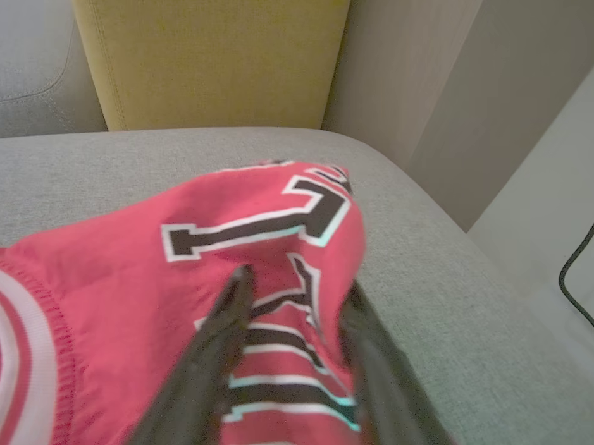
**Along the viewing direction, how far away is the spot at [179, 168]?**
About 24.8 centimeters.

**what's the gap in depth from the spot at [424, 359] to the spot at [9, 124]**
About 20.5 centimeters.

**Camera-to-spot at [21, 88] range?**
About 37.5 centimeters.

